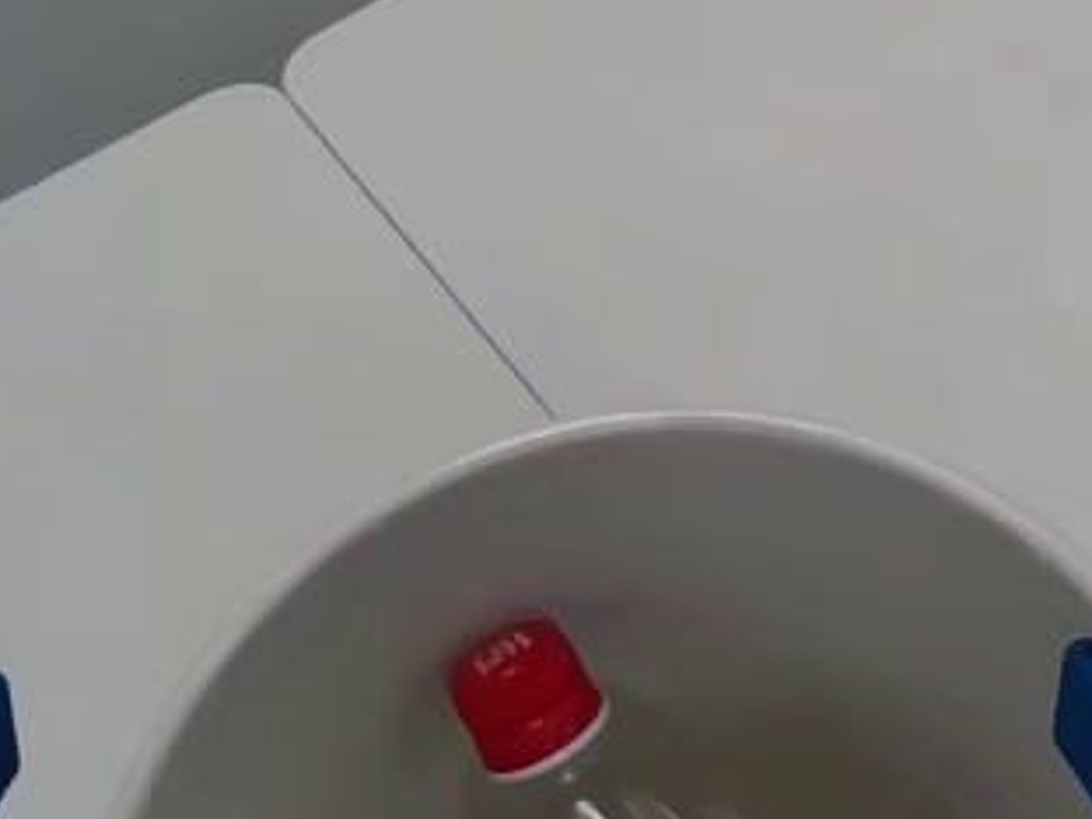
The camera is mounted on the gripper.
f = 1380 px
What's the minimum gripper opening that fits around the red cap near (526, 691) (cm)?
Maybe 3.0 centimeters.
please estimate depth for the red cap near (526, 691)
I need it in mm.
The camera is 315 millimeters from the red cap near (526, 691).
